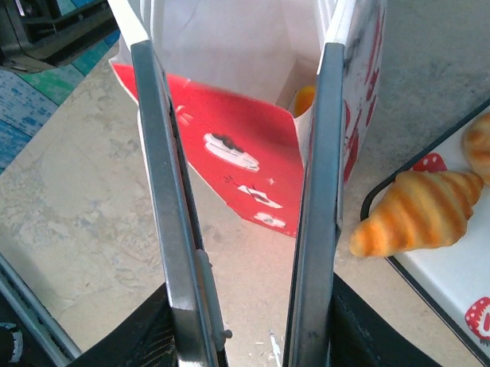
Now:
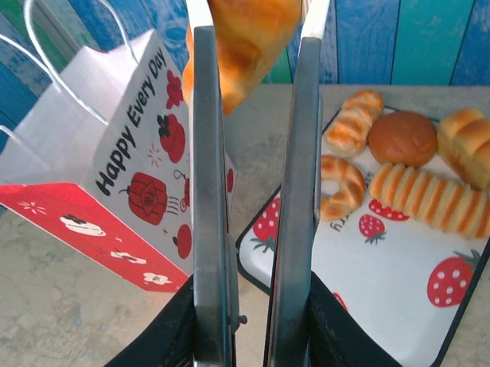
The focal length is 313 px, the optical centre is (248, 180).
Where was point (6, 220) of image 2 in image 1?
[86, 89]
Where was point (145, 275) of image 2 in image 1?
[259, 214]
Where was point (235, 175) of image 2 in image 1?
[375, 104]
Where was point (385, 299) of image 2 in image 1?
out of view
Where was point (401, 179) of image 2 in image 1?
out of view
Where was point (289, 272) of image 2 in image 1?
moved
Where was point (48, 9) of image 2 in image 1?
out of view
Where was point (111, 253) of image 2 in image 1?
[241, 187]
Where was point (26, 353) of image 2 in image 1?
[107, 243]
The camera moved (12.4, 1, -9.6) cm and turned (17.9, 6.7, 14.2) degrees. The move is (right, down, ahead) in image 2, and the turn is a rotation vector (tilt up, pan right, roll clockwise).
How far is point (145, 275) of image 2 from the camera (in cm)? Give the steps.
Same point in image 1: (259, 214)
Lens distortion: small
Without the rotation = (259, 214) rotated by (-17.9, -6.7, -14.2) degrees = (243, 320)
Disparity in x = 243 - 145 = 98 px
Pixels from centre = 243 - 248 = -5 px
Depth = (focal length * move right - pixels from centre * move ahead) / disparity = (313 * 12.4 - (-5) * (-9.6)) / 98 = (3881.2 - 48) / 98 = 3833.2 / 98 = 39.1 cm
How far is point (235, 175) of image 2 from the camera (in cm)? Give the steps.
Same point in image 1: (375, 104)
Lens distortion: small
Without the rotation = (375, 104) rotated by (-17.9, -6.7, -14.2) degrees = (321, 181)
Disparity in x = 321 - 235 = 86 px
Pixels from centre = 321 - 248 = 73 px
Depth = (focal length * move right - pixels from centre * move ahead) / disparity = (313 * 12.4 - 73 * (-9.6)) / 86 = (3881.2 - (-700.8)) / 86 = 4582 / 86 = 53.3 cm
